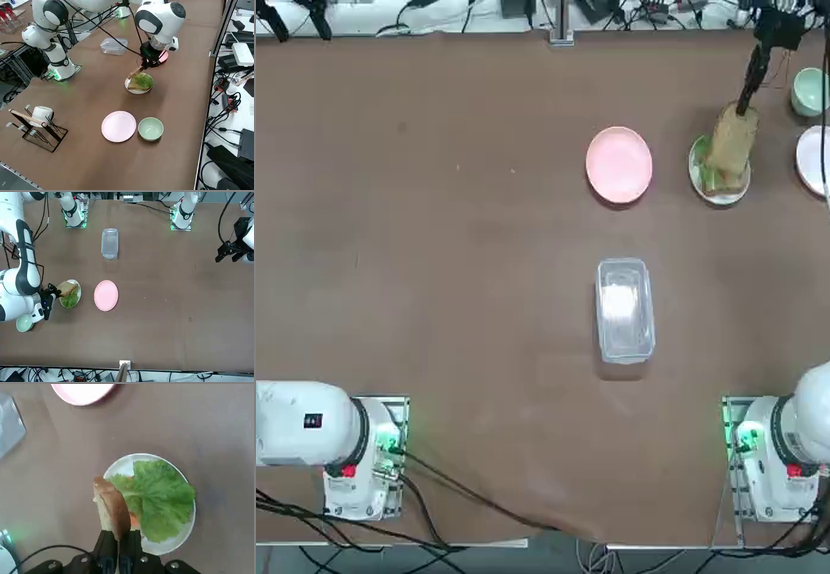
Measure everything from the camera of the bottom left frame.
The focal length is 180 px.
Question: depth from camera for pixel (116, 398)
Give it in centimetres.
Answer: around 33.6cm

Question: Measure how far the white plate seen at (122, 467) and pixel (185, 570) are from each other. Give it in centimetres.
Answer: around 25.3cm

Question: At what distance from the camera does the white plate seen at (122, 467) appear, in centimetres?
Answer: around 33.1cm

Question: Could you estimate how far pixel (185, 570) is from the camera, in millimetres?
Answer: around 91mm

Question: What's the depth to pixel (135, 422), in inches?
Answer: around 12.7in

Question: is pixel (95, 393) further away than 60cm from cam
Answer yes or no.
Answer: no

